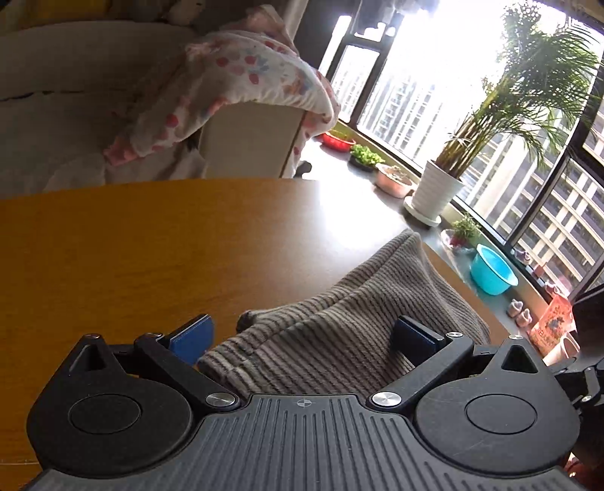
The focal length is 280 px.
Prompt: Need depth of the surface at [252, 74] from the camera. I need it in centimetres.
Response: 45.0 cm

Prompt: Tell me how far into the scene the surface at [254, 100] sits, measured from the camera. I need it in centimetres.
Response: 47.6 cm

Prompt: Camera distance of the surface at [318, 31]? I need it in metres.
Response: 0.913 m

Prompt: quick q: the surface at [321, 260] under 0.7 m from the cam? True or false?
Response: true

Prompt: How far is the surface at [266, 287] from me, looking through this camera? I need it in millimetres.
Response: 241 mm

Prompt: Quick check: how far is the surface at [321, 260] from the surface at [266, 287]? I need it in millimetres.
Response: 78 mm

